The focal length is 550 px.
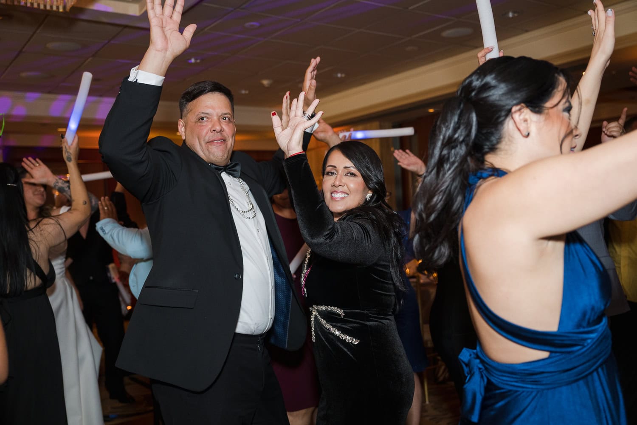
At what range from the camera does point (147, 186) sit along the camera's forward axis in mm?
1766

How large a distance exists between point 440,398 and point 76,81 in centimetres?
614

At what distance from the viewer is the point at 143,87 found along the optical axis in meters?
1.62

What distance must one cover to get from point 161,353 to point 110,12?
13.6 feet

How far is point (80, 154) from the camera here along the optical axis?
1052 centimetres

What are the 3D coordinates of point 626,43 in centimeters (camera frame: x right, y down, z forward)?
(298, -164, 530)

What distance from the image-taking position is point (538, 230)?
1008mm

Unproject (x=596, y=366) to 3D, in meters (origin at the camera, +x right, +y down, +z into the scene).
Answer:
(0.58, 0.32, 1.14)

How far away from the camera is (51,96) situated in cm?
818

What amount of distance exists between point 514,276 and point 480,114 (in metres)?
0.35

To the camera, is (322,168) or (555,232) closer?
(555,232)

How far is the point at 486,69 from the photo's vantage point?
1172 mm

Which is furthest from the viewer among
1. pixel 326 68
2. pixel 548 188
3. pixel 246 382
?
pixel 326 68

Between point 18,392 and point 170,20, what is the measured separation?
1860mm

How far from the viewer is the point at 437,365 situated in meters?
4.73

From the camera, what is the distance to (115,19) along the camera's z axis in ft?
16.7

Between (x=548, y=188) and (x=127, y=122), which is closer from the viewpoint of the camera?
(x=548, y=188)

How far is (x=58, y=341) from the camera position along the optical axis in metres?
2.84

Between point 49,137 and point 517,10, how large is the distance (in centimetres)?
848

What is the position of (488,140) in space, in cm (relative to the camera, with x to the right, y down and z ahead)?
(36, -15, 117)

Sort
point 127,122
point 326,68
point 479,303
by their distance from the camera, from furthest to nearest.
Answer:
1. point 326,68
2. point 127,122
3. point 479,303

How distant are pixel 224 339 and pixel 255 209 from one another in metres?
0.56

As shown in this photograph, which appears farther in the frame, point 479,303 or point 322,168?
point 322,168
